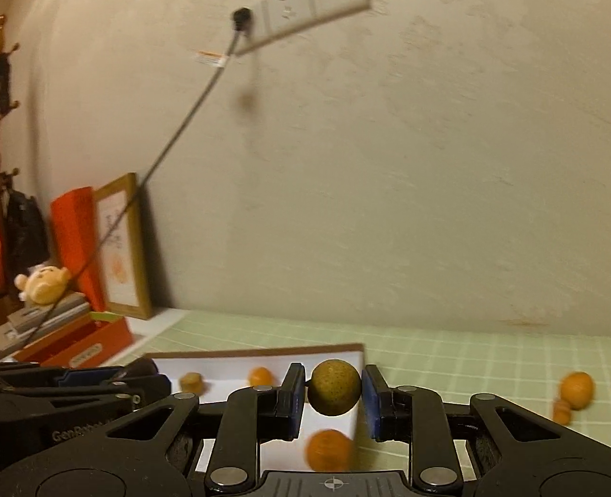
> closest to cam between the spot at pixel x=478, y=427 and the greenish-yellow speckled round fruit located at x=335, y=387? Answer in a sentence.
That would be the spot at pixel x=478, y=427.
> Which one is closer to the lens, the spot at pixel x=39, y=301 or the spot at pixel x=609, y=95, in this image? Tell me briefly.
the spot at pixel x=609, y=95
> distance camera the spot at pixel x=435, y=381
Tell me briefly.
Around 0.366 meters.
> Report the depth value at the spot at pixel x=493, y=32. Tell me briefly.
0.351 meters or so.
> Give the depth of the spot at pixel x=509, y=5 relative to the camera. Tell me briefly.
0.326 meters or so.
